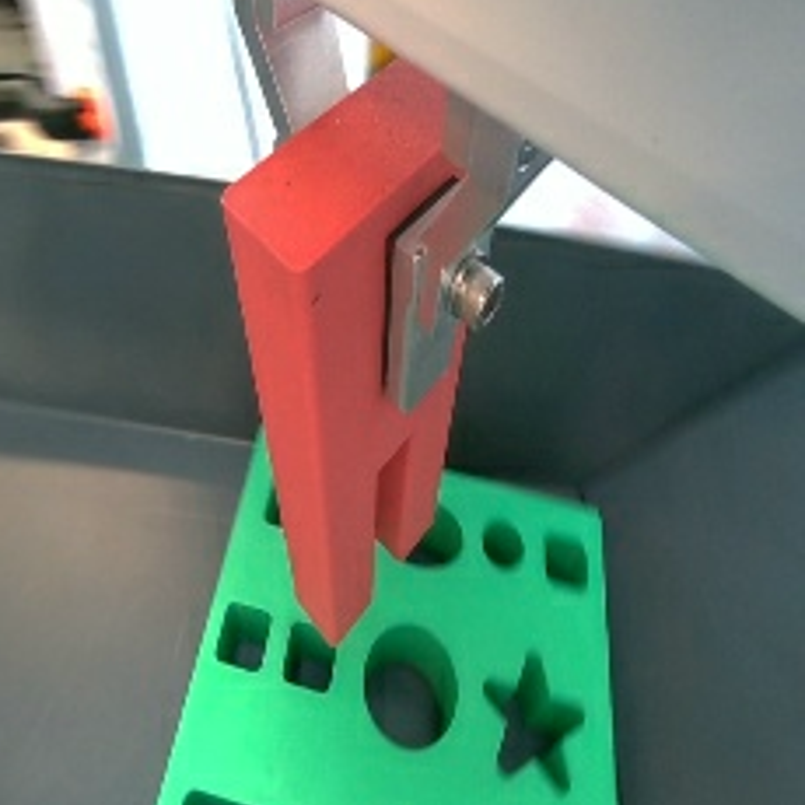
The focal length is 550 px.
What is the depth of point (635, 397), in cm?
37.3
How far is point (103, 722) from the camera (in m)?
0.333
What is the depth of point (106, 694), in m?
0.341
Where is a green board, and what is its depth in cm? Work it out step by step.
Pixel: (460, 733)
Opposite edges: (197, 665), (607, 665)
Span in pixels = 607 − 197 = 410 px
Actual span ≈ 23.3 cm
Distance = focal length × actual span ÷ span in pixels = 550 × 23.3 ÷ 410 = 31.3 cm
